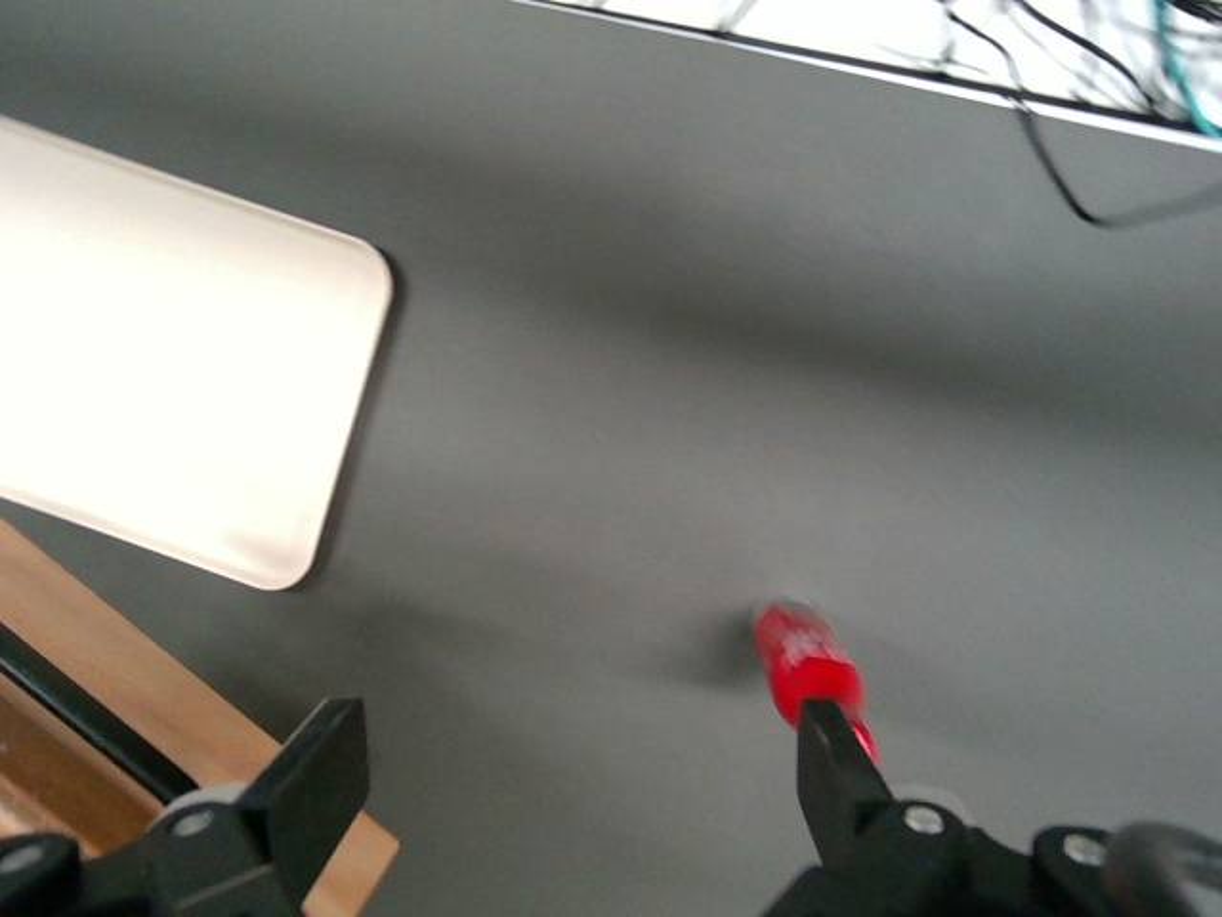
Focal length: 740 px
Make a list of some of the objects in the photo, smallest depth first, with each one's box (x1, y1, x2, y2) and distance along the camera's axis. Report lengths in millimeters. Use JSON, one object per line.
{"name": "red plastic bottle", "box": [754, 600, 876, 758], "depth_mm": 434}
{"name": "white tray", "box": [0, 118, 393, 588], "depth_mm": 548}

